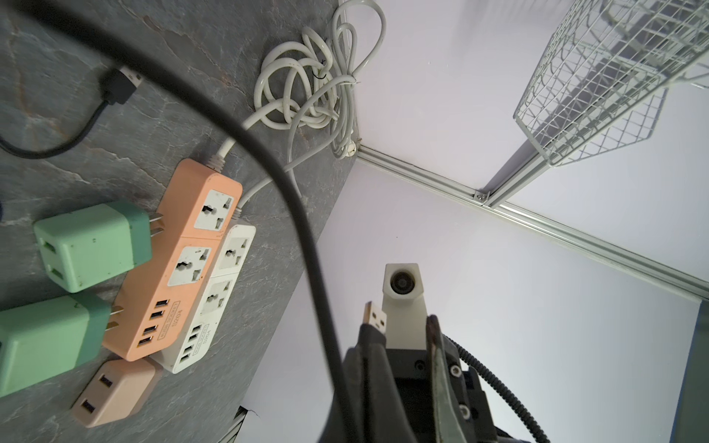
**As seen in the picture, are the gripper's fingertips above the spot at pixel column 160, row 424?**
Yes.

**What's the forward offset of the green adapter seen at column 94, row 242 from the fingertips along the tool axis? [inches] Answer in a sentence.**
Only counting the approach direction, the green adapter seen at column 94, row 242 is forward of the fingertip plane by 2.6 inches.

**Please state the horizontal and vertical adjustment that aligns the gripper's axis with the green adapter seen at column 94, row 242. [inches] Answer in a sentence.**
The lateral and vertical move bringing the gripper in line with the green adapter seen at column 94, row 242 is 6.3 inches left and 0.3 inches up.

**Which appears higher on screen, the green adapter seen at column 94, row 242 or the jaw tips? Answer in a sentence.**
In the photo, the green adapter seen at column 94, row 242 appears higher than the jaw tips.

